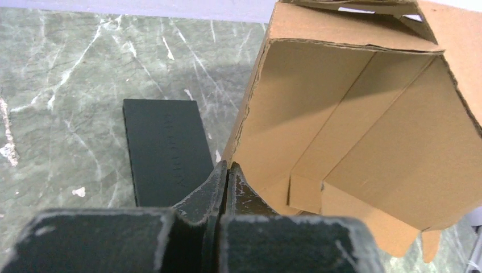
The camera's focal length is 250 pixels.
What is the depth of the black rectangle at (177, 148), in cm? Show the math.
Real size: about 9.8 cm
Endpoints: (130, 155), (207, 144)
Size in the image = sqrt((207 - 130)^2 + (155 - 144)^2) = 78 px
Depth = focal length * real size / size in the image = 250 * 9.8 / 78 = 31.4 cm
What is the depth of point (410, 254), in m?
0.471
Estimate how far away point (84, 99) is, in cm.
31.2
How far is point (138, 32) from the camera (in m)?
0.402
